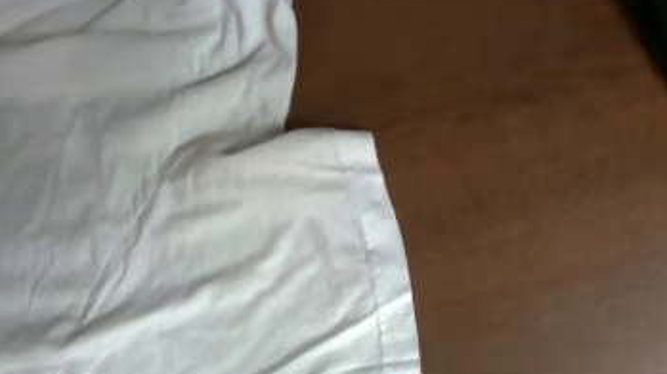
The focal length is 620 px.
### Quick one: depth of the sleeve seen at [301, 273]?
Approx. 36.4 centimetres.

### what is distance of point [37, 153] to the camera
Approx. 39.8 centimetres.

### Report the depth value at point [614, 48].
Approx. 35.5 centimetres.

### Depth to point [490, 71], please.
Approx. 36.4 centimetres.

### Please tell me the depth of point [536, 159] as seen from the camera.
Approx. 35.4 centimetres.

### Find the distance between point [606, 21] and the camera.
Approx. 35.7 centimetres.

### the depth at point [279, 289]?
Approx. 36.5 centimetres.

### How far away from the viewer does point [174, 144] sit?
Approx. 38.6 centimetres.

